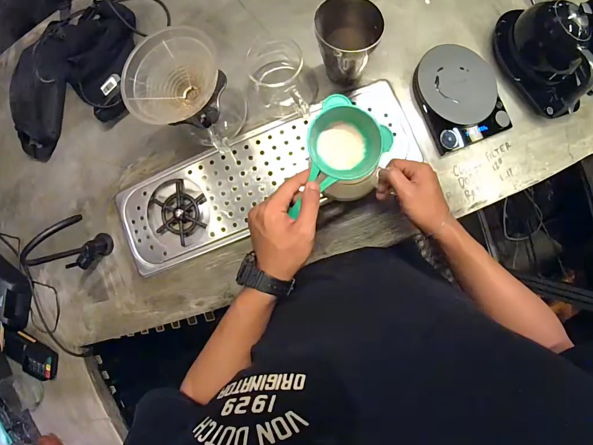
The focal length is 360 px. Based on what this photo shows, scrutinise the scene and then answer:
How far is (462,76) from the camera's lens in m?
0.51

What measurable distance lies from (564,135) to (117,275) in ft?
2.91

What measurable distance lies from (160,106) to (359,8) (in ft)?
0.95

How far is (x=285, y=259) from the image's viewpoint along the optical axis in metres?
0.39

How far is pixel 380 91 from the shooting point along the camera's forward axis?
21.74 inches

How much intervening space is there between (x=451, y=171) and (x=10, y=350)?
106.2 centimetres

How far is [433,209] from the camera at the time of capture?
0.42 m

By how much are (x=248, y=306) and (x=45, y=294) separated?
533mm

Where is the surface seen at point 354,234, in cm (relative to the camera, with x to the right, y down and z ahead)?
(9.2, 1.9, 56.0)

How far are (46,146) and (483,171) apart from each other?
837 mm

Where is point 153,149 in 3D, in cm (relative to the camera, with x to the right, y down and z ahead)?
(-25.8, -12.8, 59.3)

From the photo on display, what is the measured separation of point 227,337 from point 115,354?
20.60 inches

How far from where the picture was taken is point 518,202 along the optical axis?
1253 mm

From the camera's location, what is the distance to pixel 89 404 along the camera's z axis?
60.8 centimetres

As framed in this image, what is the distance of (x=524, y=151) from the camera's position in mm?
531

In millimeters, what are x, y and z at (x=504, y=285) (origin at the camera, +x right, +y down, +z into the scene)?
(252, 81, 375)

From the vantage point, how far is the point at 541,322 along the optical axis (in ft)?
1.14

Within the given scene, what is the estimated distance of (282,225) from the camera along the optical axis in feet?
1.26
